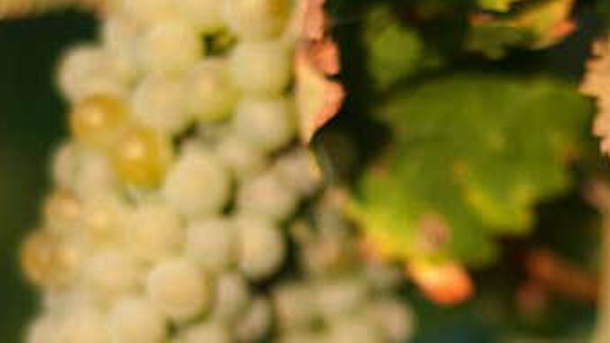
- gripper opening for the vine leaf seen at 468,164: 65 millimeters
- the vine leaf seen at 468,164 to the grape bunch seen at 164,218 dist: 80 millimeters
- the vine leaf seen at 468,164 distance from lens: 567 millimeters
